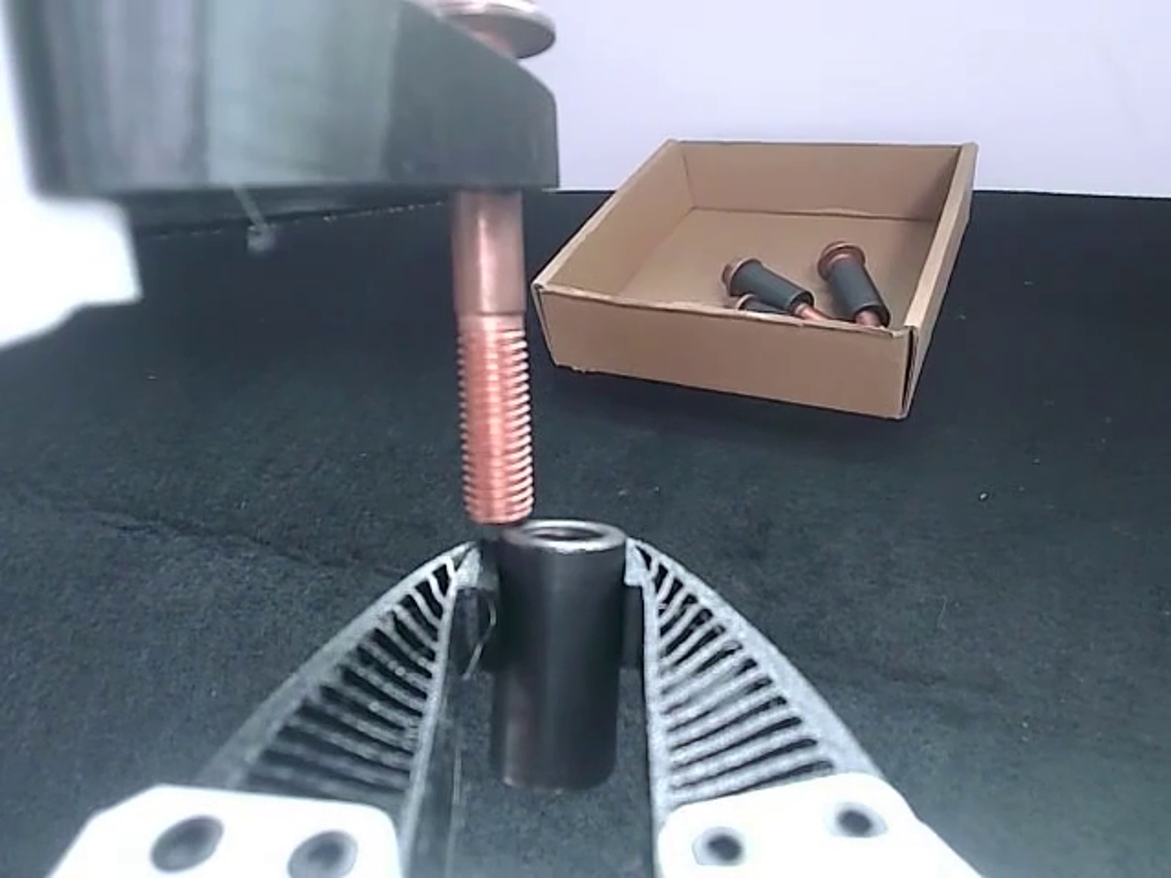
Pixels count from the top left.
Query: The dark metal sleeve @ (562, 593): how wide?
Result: Approximately 19 millimetres
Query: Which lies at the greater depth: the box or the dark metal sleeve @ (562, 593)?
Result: The box
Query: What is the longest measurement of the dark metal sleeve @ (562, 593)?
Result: Approximately 39 millimetres
